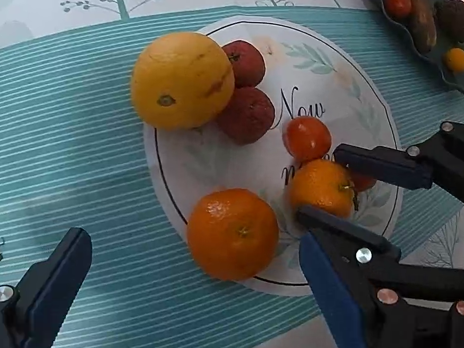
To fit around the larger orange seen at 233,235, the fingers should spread 4 centimeters.
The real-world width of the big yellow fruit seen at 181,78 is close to 5 centimeters.
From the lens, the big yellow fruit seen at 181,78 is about 14 centimeters away.
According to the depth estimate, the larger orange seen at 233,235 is 13 centimeters from the camera.
